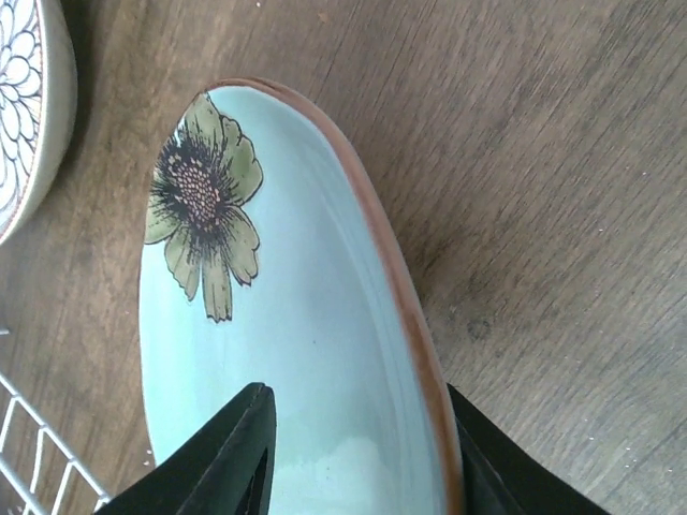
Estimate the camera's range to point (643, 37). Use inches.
4.6 inches
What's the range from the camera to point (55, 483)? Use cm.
29.0 centimeters
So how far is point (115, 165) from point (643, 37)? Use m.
0.233 meters
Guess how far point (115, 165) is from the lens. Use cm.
22.4 centimeters
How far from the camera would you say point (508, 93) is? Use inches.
5.3 inches
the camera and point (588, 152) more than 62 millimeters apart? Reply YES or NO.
YES
